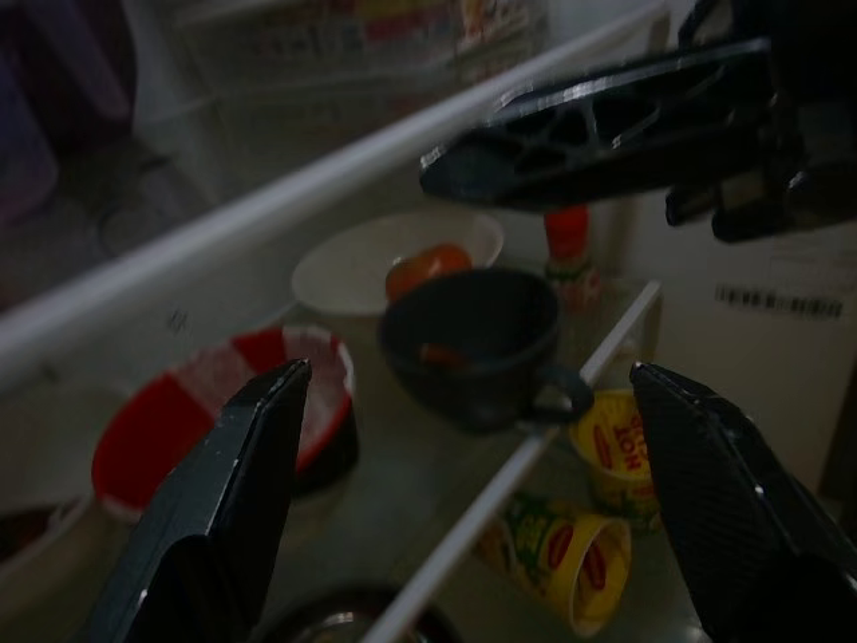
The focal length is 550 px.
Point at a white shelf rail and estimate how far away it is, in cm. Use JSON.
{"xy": [457, 543], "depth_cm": 24.8}
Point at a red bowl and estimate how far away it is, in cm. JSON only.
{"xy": [177, 401], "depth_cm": 30.3}
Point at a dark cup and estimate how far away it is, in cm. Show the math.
Position in the image: (498, 375)
Opposite edges: (405, 386), (558, 329)
Size in pixels = √((558 − 405)² + (386 − 329)²) = 163 px
Actual size ≈ 8.2 cm
Depth = focal length × actual size ÷ size in pixels = 550 × 8.2 ÷ 163 = 27.7 cm
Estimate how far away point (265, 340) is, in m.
0.325
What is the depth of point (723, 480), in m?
0.076
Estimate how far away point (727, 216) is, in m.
0.124
